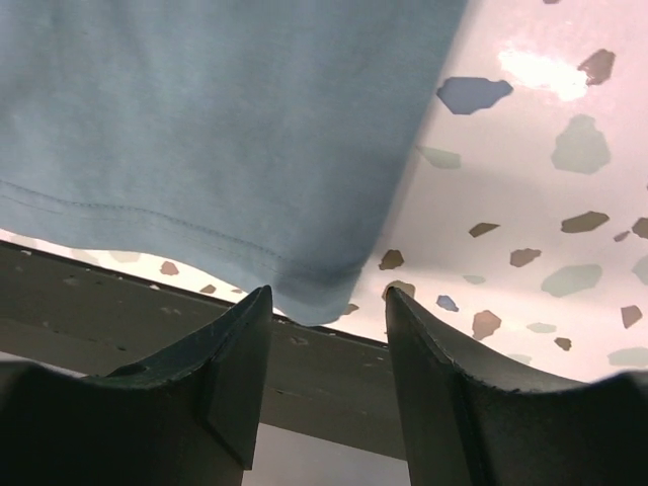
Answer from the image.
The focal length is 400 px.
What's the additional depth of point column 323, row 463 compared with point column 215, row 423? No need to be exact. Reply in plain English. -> How much farther point column 323, row 463 is than point column 215, row 423 from the camera: 22 cm.
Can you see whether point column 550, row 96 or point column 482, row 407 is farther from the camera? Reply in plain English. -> Of point column 550, row 96 and point column 482, row 407, the camera is farther from point column 550, row 96.
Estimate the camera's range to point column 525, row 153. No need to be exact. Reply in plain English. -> Point column 525, row 153 appears at a camera distance of 12 cm.
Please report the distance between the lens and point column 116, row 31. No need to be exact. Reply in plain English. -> The distance from the camera to point column 116, row 31 comes out to 12 cm.
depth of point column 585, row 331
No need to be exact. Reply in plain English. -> The distance from the camera to point column 585, row 331 comes out to 17 cm.
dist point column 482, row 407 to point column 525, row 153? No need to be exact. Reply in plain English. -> Point column 525, row 153 lies at a distance from point column 482, row 407 of about 9 cm.
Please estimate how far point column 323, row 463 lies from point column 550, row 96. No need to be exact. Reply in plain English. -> The direct distance between point column 323, row 463 and point column 550, row 96 works out to 29 cm.
